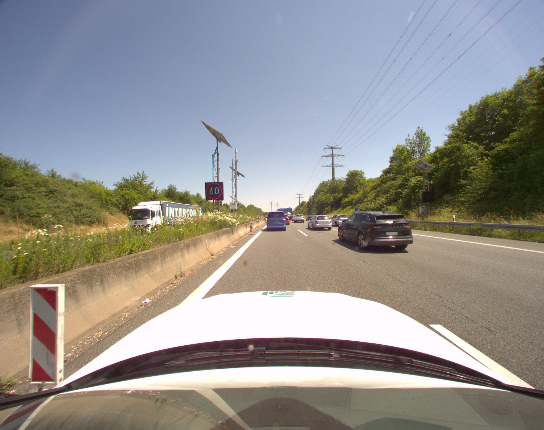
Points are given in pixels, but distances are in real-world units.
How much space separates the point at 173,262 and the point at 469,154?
28.3 m

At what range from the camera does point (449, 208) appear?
20025 millimetres

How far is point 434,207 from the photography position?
75.3ft

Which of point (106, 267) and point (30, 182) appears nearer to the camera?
point (106, 267)

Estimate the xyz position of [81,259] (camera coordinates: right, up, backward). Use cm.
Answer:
(-294, -68, -308)

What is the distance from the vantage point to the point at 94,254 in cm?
361

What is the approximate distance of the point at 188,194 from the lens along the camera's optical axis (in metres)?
64.0

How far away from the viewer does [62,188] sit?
26.0m

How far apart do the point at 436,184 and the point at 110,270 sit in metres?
29.9

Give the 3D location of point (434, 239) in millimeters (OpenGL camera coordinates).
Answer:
(8938, -1402, -11480)

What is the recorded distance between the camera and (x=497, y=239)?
1083 cm

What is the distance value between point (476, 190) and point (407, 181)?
13.4 m

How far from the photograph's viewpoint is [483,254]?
707 cm

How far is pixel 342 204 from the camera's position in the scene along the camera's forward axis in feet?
180

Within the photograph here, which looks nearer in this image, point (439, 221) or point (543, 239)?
point (543, 239)

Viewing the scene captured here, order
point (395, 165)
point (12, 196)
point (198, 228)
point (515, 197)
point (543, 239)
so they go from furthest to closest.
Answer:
point (395, 165) > point (12, 196) > point (515, 197) > point (543, 239) > point (198, 228)

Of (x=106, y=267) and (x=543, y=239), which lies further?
(x=543, y=239)

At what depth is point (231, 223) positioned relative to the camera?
11942 mm

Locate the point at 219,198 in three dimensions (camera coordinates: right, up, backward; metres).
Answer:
(-3.50, 0.92, -12.74)

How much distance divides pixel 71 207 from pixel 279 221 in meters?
26.8

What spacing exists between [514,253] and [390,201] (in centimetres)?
2469

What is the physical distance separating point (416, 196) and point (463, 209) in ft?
22.0

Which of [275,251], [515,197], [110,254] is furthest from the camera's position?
[515,197]
